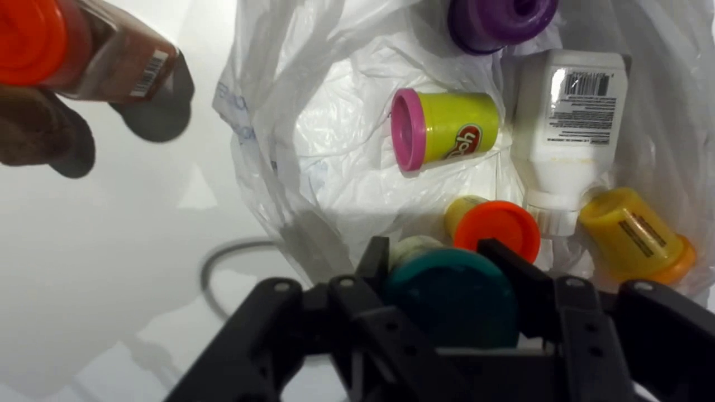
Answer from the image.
Prompt: Depth ordering question: the spot at pixel (x=154, y=34) in front of the spot at pixel (x=457, y=197) relative to the camera? Write 1 for yes and 0 for no.
Response: 1

Prompt: Distance of the spot at pixel (x=154, y=34) relative to the spot at pixel (x=457, y=197)? Tell me briefly.
Response: I get 216 mm.

Prompt: Which is nearest the camera out of the spot at pixel (x=542, y=104) and the spot at pixel (x=79, y=70)? Tell me briefly.
Response: The spot at pixel (x=79, y=70) is closest.

